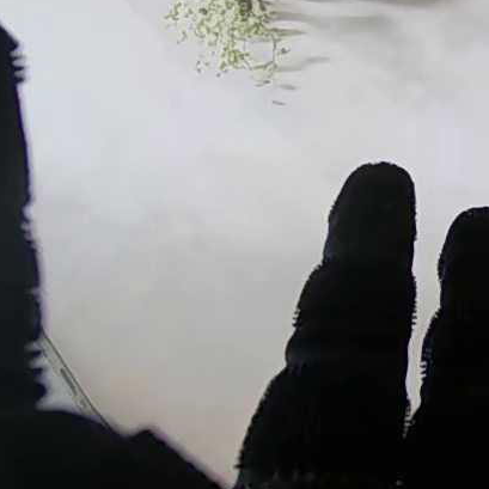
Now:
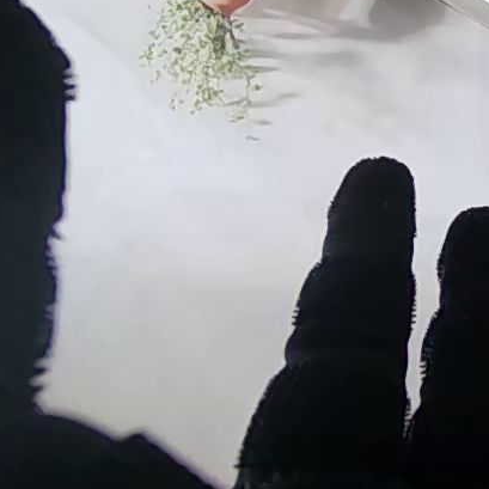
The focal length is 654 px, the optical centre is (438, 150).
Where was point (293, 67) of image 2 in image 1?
[320, 31]
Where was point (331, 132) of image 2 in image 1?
[358, 98]
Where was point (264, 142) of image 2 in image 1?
[290, 108]
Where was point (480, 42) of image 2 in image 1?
out of view
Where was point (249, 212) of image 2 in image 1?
[273, 178]
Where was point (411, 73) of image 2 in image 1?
[442, 39]
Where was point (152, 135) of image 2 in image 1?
[176, 98]
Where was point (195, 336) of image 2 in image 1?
[218, 302]
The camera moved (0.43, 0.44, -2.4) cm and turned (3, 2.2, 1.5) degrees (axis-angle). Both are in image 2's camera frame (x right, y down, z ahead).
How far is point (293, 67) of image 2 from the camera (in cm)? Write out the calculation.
Match in image 1: (320, 31)
Lens distortion: small
With the camera's turn undone = (320, 31) rotated by (-3, -2.2, -1.5) degrees = (292, 69)
Disparity in y = 69 − 67 = 2 px, too small to triangulate
Depth by eye ≈ 75.8 cm
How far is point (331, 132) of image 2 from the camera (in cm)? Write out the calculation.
Match in image 1: (358, 98)
Lens distortion: small
With the camera's turn undone = (358, 98) rotated by (-3, -2.2, -1.5) degrees = (332, 135)
Disparity in y = 135 − 132 = 3 px, too small to triangulate
Depth by eye ≈ 72.8 cm
